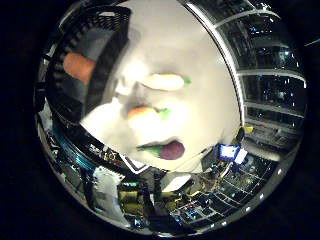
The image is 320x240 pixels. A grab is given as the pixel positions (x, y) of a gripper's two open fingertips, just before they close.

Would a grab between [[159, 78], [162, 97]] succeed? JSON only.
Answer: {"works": false, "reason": "finger_hits_object"}

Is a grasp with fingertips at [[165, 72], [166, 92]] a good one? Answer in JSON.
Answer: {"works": true}

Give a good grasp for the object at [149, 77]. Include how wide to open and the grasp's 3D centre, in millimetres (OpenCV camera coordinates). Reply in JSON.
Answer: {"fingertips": [[162, 72], [163, 93]], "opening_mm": 86, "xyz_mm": [-27, -69, 294]}

